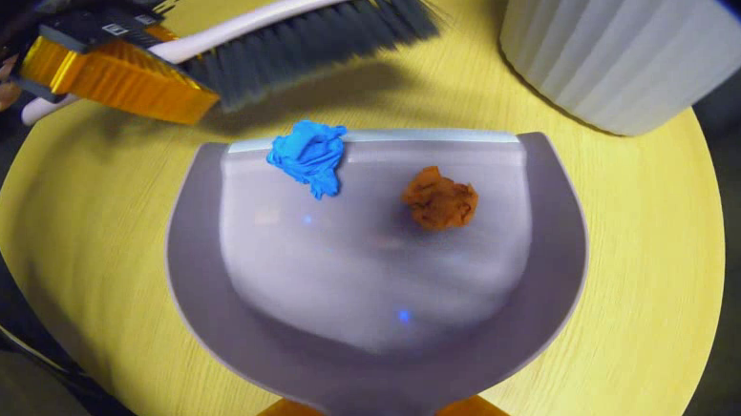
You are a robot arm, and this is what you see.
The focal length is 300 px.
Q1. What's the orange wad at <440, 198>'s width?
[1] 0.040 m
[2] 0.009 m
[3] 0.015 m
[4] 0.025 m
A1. 1

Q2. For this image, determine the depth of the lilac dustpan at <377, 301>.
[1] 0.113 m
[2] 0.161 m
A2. 2

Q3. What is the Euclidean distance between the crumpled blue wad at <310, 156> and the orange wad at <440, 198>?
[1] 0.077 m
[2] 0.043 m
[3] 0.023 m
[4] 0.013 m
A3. 1

